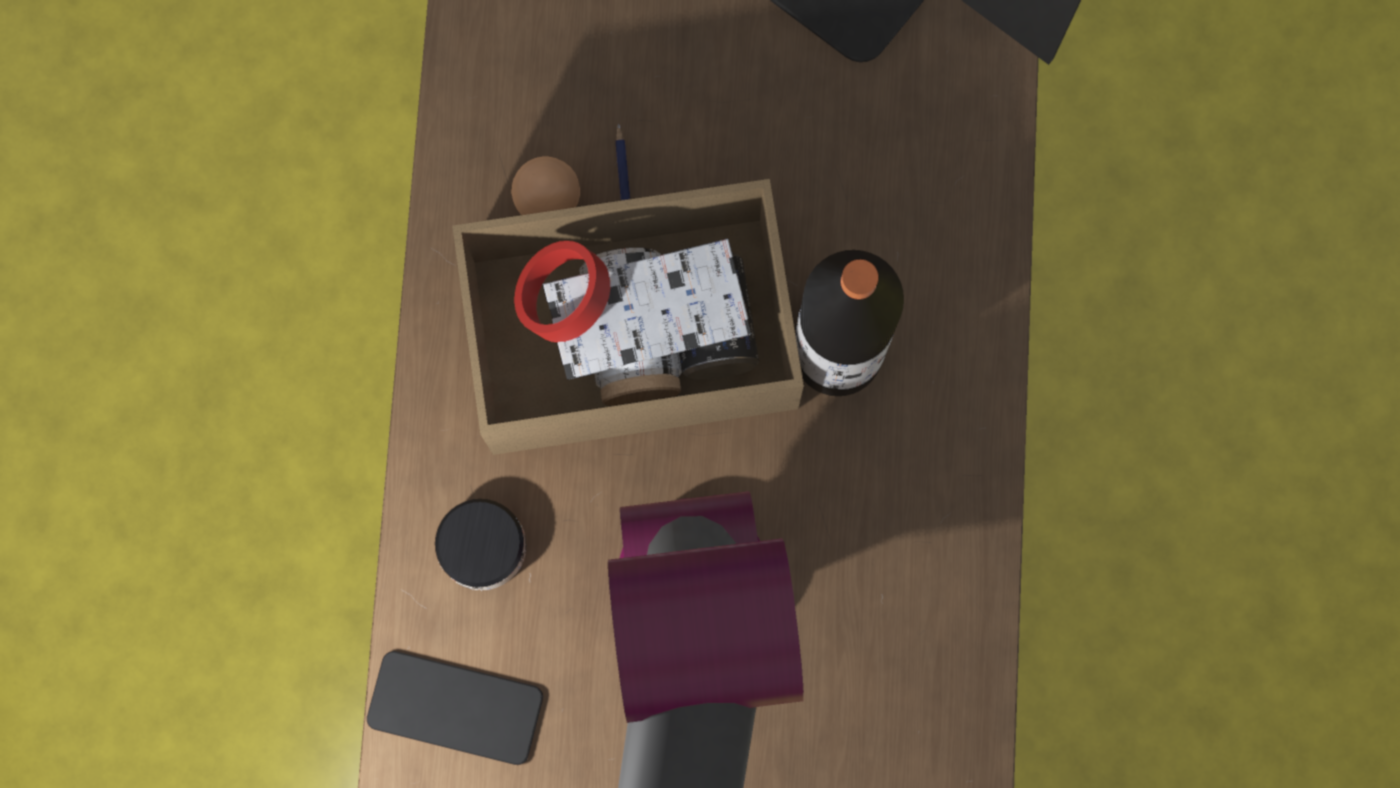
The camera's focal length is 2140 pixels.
### How far does the camera sit from the pen near (622, 166) in m? Round it. Leave out the unit.
2.1

### Work out how far the can near (480, 544) is from the pen near (622, 166). In m, please. Round it. Leave out the unit.
0.4

### Between the phone near (455, 708) and the point at (600, 578), what's the distance in m? Round it. Leave out the unit.
0.2

